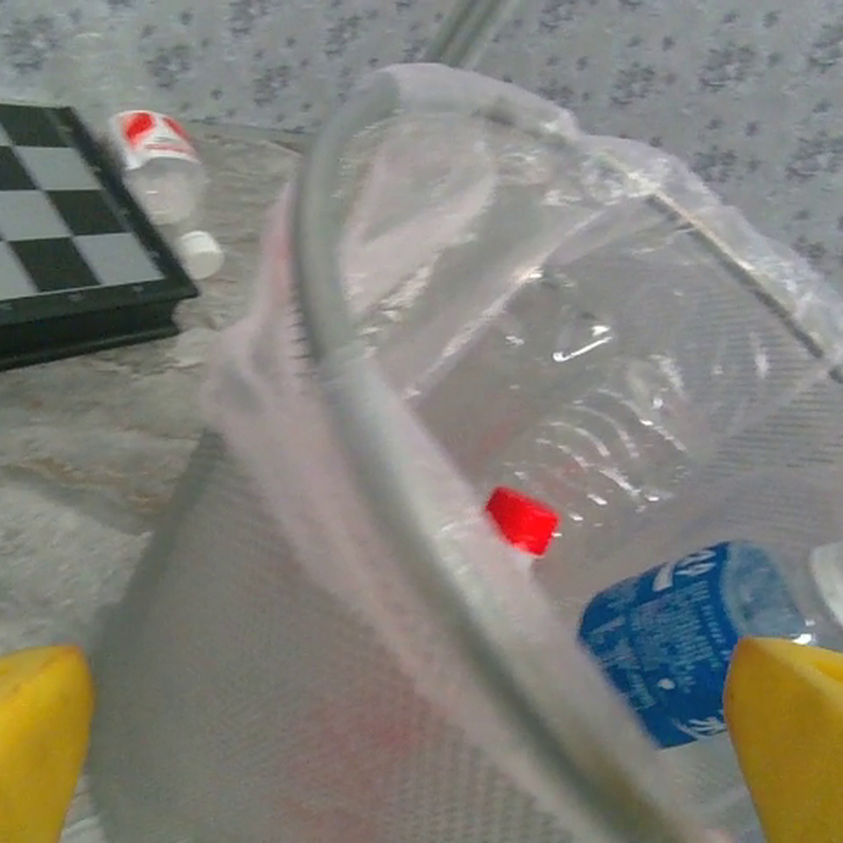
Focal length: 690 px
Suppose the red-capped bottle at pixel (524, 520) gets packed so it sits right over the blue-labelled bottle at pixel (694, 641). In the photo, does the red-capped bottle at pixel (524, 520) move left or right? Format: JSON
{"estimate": "right"}
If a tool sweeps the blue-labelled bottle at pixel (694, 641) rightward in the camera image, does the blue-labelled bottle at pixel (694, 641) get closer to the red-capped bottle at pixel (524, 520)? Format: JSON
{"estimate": "no"}
